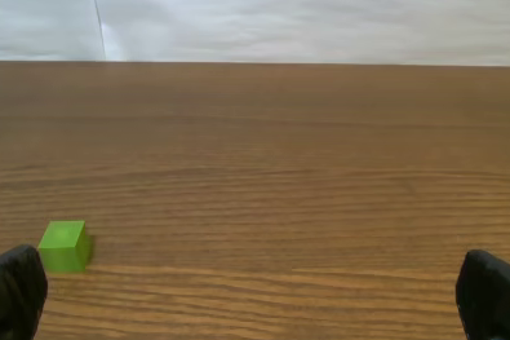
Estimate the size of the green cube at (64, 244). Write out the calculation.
Actual size ~ 3.6 cm
Edge pixels: (64, 221), (64, 272)
Size in the image = 272 - 221 = 51 px
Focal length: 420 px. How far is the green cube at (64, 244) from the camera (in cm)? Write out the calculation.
Distance = focal length * actual size / size in the image = 420 * 3.6 / 51 = 29.6 cm
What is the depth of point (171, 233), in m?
0.338
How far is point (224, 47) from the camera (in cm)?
61.2
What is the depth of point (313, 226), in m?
0.344
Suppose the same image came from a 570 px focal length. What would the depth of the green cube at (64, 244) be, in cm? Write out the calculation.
Distance = focal length * actual size / size in the image = 570 * 3.6 / 51 = 40.2 cm
